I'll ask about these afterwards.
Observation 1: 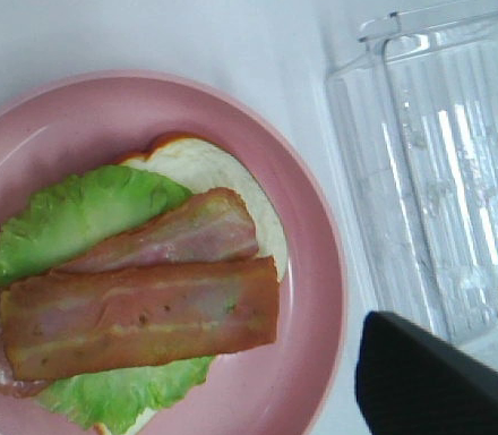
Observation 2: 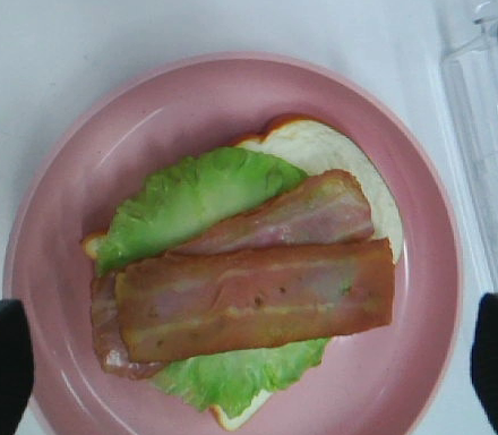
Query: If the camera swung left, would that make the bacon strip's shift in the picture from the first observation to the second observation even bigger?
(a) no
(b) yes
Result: b
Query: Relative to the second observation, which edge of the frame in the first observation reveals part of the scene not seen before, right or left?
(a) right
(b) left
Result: a
